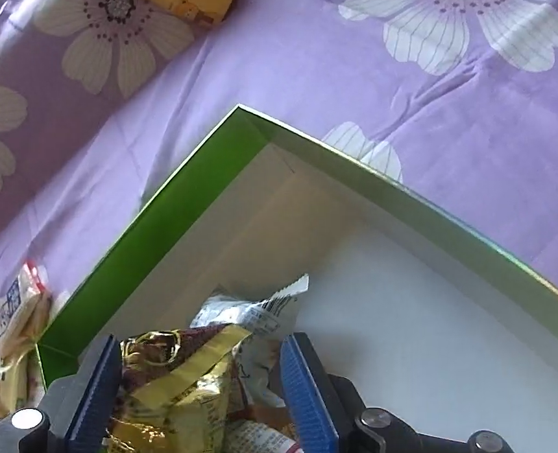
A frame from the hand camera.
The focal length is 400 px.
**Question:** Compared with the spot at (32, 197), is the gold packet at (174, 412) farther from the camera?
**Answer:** no

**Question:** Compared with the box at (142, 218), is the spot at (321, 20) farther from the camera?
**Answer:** yes

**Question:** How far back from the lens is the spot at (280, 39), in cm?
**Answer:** Looks like 35.9 cm.

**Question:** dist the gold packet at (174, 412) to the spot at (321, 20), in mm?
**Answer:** They're about 349 mm apart.

